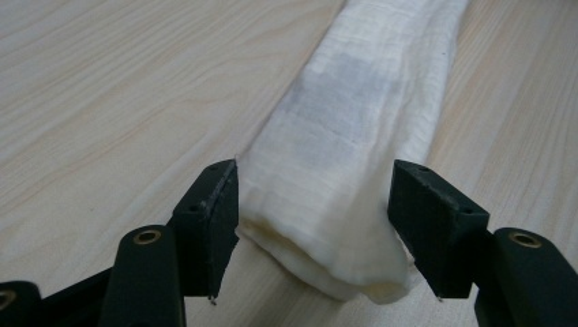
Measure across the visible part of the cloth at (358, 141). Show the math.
Actual size ≈ 7.9 cm
Endpoints: (265, 122), (427, 155)
Size in the image = √((427 - 265)² + (155 - 122)²) = 165 px
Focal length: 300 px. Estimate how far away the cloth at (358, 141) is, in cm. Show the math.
Distance = focal length · actual size / size in the image = 300 · 7.9 / 165 = 14.4 cm
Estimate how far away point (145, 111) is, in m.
0.16
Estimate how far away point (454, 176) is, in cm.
15.0
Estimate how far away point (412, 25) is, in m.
0.19
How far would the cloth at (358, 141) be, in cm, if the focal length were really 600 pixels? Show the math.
Distance = focal length · actual size / size in the image = 600 · 7.9 / 165 = 28.7 cm
